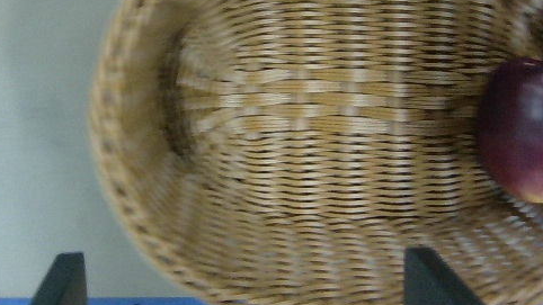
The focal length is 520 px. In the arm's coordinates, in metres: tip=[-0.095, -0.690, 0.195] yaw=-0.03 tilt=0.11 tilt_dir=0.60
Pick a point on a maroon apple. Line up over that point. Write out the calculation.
Maroon apple: at (519, 109)
Where the gripper would land: (200, 152)
Error right in the picture: about 0.186 m
Error up in the picture: about 0.028 m
Picture right, in the arm's axes = (cos(yaw), sin(yaw)) = (cos(-0.03), sin(-0.03)) = (1.000, -0.030)
Picture up, in the arm's axes = (-sin(yaw), cos(yaw)) = (0.030, 1.000)
Move = error right * picture right + error up * picture up = 0.186 * (1.000, -0.030) + 0.028 * (0.030, 1.000) = (0.187, 0.022) m
Goal = tip + move = (-0.095, -0.690) + (0.187, 0.022) = (0.092, -0.668) m
Distance to move = sqrt(0.187^2 + 0.022^2) = 0.188 m
Lined up before the move (within 0.02 m)? 0.188 >= 0.02, so no
